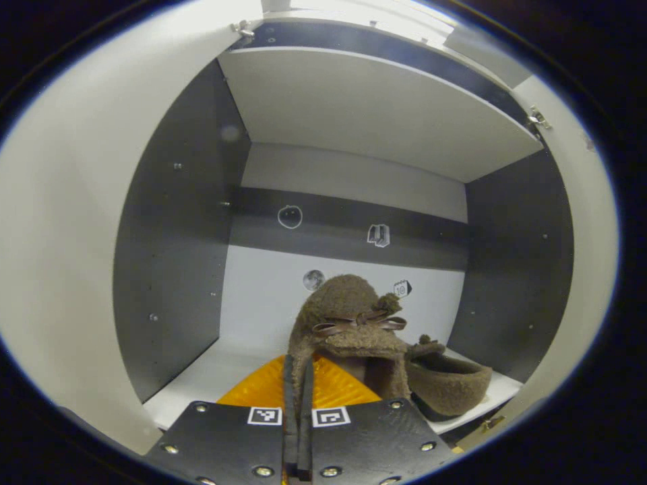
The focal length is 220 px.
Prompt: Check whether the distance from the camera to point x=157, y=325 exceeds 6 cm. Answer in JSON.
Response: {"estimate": true}

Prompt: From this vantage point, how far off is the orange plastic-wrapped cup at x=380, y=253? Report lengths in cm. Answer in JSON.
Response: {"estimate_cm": null}

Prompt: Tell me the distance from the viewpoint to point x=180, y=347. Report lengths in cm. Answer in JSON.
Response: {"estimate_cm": 18.7}

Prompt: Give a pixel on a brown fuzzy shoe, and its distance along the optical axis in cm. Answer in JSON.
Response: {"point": [356, 316], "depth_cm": 14.2}

